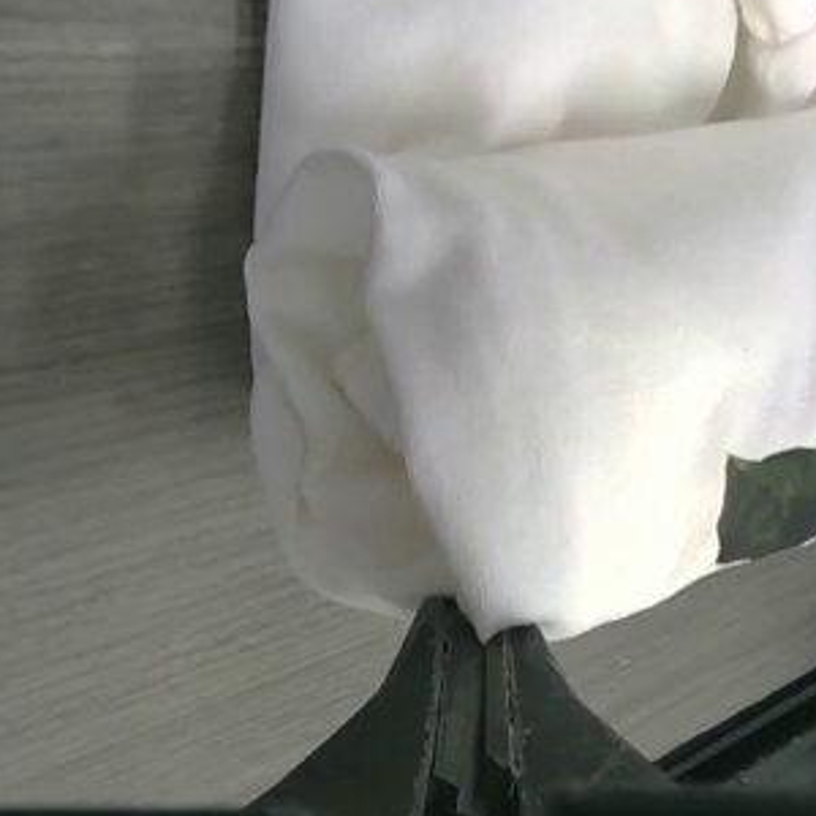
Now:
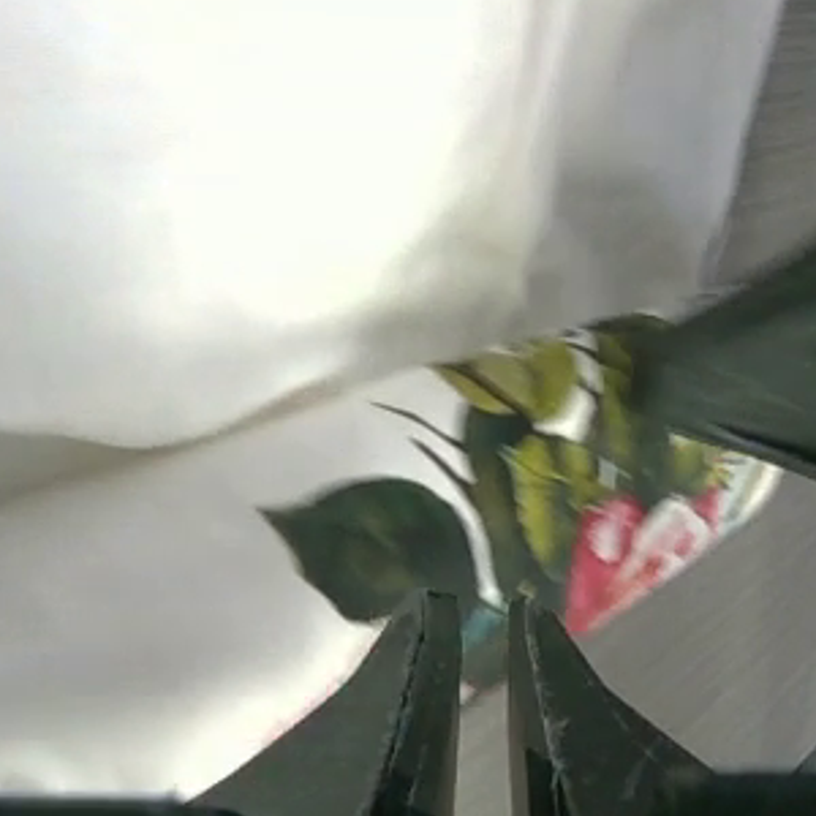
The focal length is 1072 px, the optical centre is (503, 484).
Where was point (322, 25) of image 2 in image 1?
out of view
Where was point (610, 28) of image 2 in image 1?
out of view
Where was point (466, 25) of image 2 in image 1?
out of view
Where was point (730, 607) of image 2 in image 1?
out of view
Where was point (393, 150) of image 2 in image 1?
out of view
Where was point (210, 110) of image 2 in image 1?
out of view
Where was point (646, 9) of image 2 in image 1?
out of view
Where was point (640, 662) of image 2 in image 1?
out of view
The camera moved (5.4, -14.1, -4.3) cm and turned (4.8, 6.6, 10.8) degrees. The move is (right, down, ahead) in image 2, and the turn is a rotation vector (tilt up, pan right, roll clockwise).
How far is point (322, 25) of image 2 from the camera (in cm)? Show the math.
Match in image 1: out of view, so can't triangulate
Depth by eye ≈ 17.0 cm
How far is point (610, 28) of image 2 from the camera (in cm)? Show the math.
Match in image 1: out of view, so can't triangulate
Depth by eye ≈ 23.1 cm
